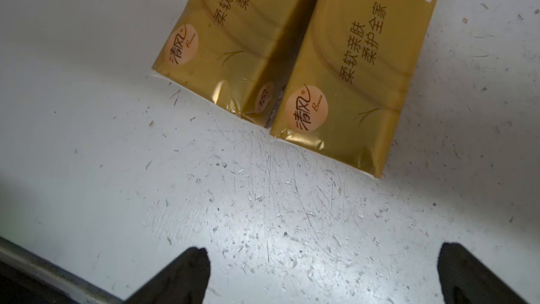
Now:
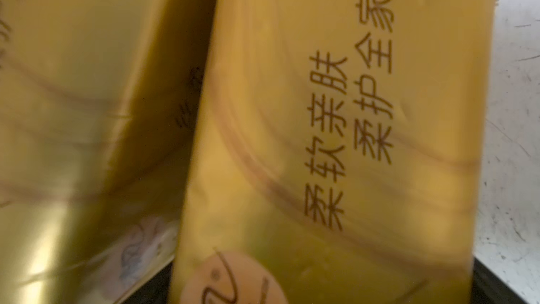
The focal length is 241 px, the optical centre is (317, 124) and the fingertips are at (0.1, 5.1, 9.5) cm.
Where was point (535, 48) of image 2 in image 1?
[485, 51]
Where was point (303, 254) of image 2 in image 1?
[336, 89]
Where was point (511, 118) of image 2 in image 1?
[464, 88]
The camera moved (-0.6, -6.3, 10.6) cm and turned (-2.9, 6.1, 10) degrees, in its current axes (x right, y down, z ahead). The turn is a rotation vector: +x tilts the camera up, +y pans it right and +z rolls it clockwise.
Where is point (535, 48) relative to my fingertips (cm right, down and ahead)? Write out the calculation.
In image 1: (485, 51)
Lens distortion: small
Without the rotation = (485, 51) rotated by (2.9, -6.1, -10) degrees = (437, 18)
Shift in x = 437 − 535 = -98 px
Pixels from centre = 437 − 317 = 120 px
Depth = (focal length × move right − pixels from centre × move ahead) ÷ shift = (241 × (-0.6) − 120 × 10.6) ÷ (-98) = (-144.6 − 1272) ÷ (-98) = -1416.6 ÷ (-98) = 14.5 cm
Right of the camera ≈ 13.1 cm
Down from the camera ≈ -4.3 cm
Offset = (right, down, depth) − fingertips = (13.1, -4.3, 14.5) − (0.1, 5.1, 9.5) = (13.0, -9.4, 5.0) cm
Between the fingers? no
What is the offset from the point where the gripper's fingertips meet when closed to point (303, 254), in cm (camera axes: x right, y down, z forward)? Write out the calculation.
In image 1: (336, 89)
Lens distortion: small, but non-square pixels can throw off triangulation
Estimated depth ≈ 6.1 cm
Right of the camera ≈ -0.4 cm
Down from the camera ≈ 3.1 cm
Offset = (right, down, depth) − fingertips = (-0.4, 3.1, 6.1) − (0.1, 5.1, 9.5) = (-0.5, -2.0, -3.4) cm
Between the fingers? no
